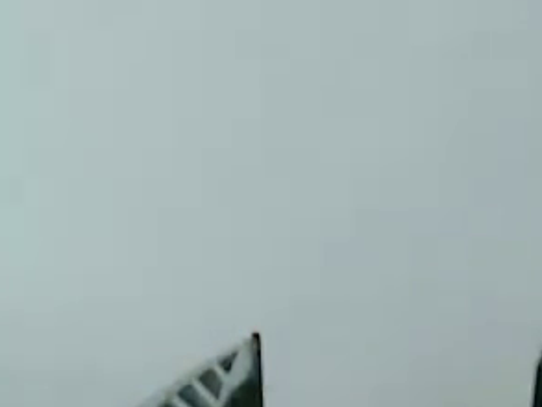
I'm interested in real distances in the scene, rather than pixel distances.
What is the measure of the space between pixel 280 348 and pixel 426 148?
0.151 metres

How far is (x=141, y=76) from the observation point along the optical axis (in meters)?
0.402

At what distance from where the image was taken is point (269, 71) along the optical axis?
1.260 feet

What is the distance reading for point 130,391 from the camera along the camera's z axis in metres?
0.495

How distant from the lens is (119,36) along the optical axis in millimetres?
392

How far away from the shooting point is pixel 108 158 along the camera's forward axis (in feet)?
1.429

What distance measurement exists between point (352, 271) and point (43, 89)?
0.585 feet

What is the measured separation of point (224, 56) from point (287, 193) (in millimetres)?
78

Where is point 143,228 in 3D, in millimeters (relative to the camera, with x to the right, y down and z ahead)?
(-67, 13, 454)

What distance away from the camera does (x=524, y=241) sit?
0.403 m

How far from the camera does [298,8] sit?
36.1 cm

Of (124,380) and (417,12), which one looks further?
(124,380)

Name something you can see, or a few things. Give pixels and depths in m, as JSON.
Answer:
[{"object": "pale wall", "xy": [350, 39], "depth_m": 0.364}]

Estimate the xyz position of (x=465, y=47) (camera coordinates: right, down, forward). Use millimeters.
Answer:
(83, -67, 353)

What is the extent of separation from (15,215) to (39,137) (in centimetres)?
5.5

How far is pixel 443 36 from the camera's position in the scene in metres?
0.352

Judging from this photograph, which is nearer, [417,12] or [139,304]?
[417,12]
